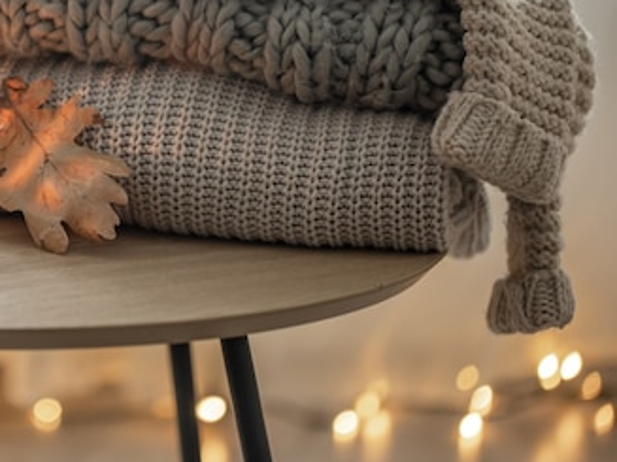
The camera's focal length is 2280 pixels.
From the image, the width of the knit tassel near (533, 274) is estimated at 0.04 meters.
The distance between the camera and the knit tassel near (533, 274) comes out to 1.38 meters.
